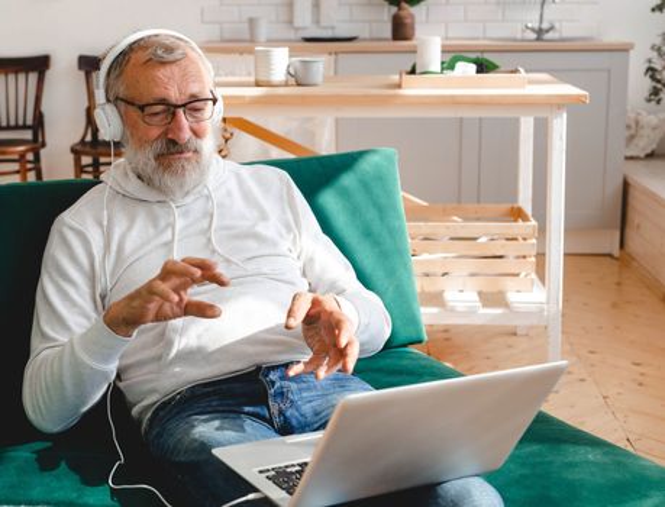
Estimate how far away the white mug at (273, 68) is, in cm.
372.1
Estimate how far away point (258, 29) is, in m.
5.859
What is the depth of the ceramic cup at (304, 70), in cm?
370.3
